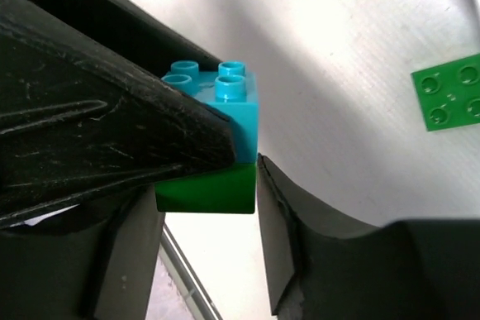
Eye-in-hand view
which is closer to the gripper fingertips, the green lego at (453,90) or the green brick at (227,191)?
green brick

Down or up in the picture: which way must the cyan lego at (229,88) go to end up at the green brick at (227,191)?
down

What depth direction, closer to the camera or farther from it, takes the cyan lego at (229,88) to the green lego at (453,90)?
farther

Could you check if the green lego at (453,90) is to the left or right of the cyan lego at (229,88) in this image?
right

